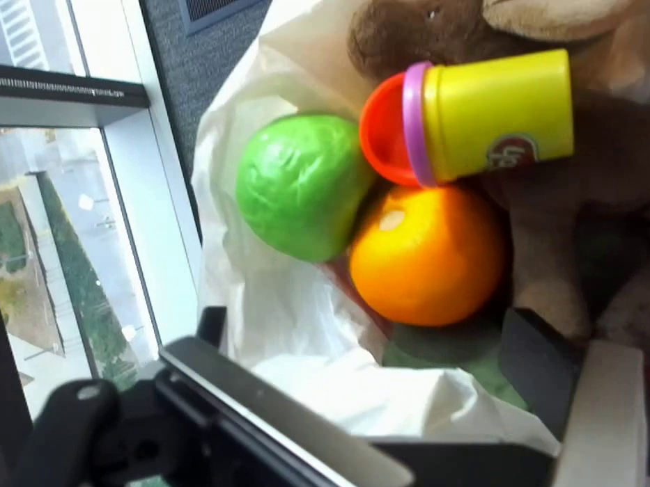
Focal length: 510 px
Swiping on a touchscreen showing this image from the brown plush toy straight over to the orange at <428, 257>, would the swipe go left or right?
left
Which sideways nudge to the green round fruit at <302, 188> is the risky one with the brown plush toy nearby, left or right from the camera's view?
right
